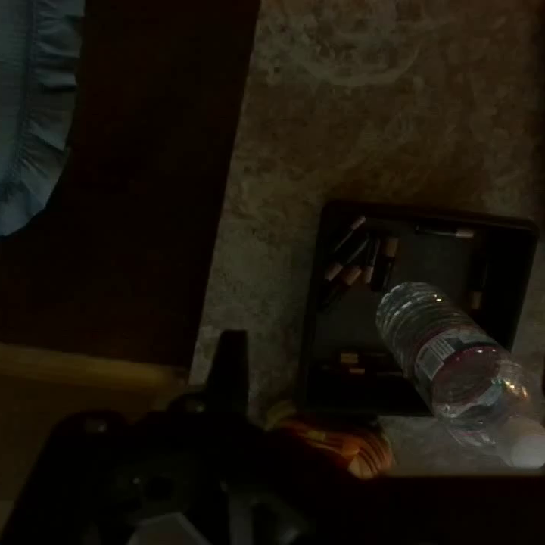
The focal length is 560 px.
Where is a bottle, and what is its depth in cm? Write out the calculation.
Location: (475, 387)
Opposite edges: (432, 410), (499, 345)
Size in pixels = √((499 − 432)² + (410 − 345)²) = 93 px
Actual size ≈ 5.8 cm
Distance from the camera = focal length × actual size ÷ size in pixels = 560 × 5.8 ÷ 93 = 34.9 cm
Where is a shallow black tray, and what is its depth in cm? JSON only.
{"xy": [438, 258], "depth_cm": 46.3}
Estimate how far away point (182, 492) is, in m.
0.116
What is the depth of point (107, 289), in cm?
95.2
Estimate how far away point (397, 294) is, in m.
0.446
